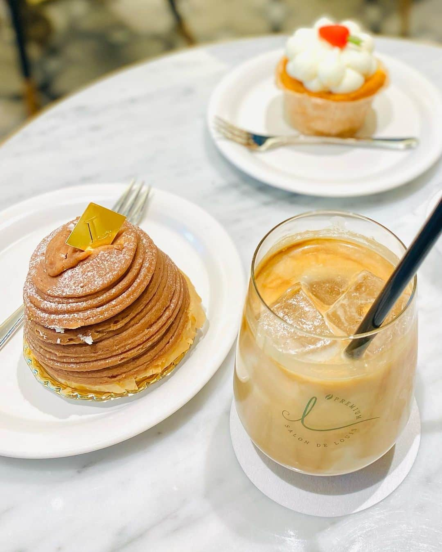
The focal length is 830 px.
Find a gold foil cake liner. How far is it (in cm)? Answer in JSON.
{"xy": [132, 382], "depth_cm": 43.0}
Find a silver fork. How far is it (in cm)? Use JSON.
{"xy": [301, 139], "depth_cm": 58.4}
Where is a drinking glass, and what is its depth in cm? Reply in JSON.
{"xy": [326, 379], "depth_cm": 32.8}
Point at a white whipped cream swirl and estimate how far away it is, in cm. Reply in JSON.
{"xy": [330, 59], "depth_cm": 57.2}
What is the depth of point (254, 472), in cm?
40.0
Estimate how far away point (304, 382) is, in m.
0.331
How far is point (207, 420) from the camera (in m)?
0.425
